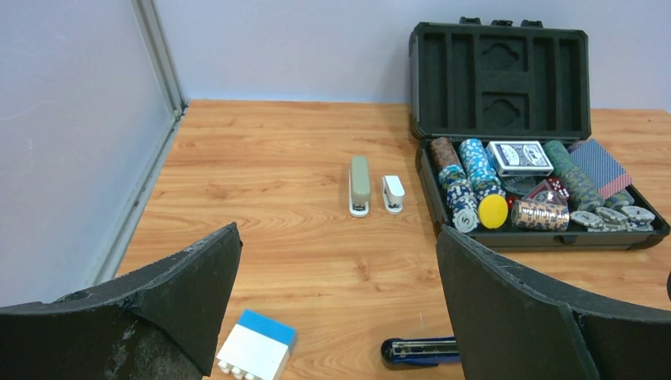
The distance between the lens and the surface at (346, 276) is 17.9in.
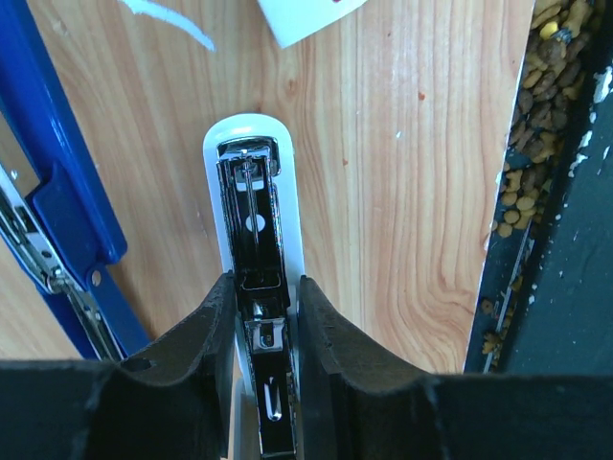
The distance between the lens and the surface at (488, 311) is 8.9in.
